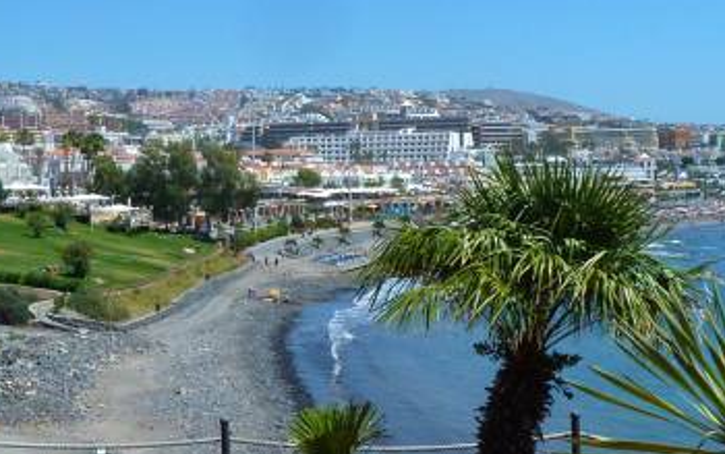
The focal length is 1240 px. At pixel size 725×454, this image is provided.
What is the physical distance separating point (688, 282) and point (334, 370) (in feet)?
114

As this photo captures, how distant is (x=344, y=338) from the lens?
159 ft

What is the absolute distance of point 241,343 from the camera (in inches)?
1771

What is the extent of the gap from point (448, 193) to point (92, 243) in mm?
61323

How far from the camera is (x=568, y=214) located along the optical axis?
6.24 meters

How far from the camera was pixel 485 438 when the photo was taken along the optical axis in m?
6.19

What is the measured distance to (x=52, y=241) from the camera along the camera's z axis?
62.5 meters

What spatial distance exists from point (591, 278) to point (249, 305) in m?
51.7

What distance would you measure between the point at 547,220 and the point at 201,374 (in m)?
31.0

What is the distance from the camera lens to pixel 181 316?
167 ft

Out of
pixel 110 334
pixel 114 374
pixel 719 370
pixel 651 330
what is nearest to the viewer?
pixel 719 370

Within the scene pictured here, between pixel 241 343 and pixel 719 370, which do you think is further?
pixel 241 343

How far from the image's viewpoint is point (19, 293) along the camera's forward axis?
45021 millimetres

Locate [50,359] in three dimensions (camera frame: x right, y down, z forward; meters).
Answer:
(-8.58, 3.67, 33.72)

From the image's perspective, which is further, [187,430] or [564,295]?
[187,430]

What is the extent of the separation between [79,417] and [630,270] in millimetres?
22895

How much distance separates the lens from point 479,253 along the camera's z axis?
238 inches

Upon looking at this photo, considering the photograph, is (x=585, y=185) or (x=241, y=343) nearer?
(x=585, y=185)

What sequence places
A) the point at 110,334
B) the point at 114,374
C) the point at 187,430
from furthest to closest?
the point at 110,334 → the point at 114,374 → the point at 187,430

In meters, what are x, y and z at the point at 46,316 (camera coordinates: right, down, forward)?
(-10.87, 3.08, 42.10)

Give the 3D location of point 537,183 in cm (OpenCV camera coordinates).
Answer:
(88, -22, 638)

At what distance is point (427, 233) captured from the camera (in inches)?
247

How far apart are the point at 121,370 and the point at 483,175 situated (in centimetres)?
2992
